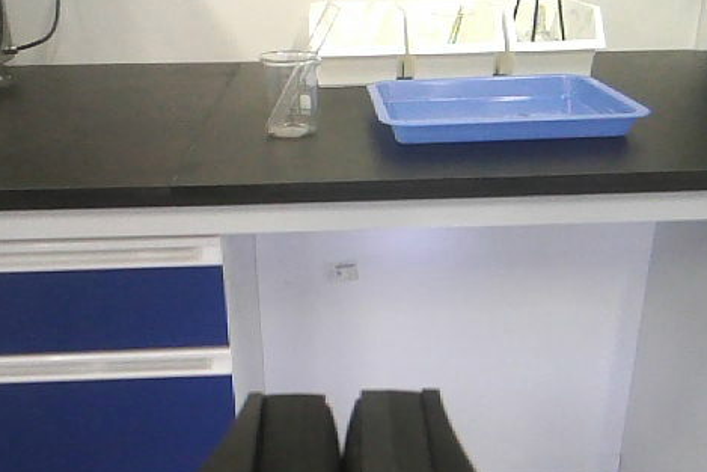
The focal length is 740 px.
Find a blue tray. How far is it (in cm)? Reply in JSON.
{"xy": [547, 97], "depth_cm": 108.5}
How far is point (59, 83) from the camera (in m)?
1.281
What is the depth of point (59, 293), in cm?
85.0
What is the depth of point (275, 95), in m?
0.932
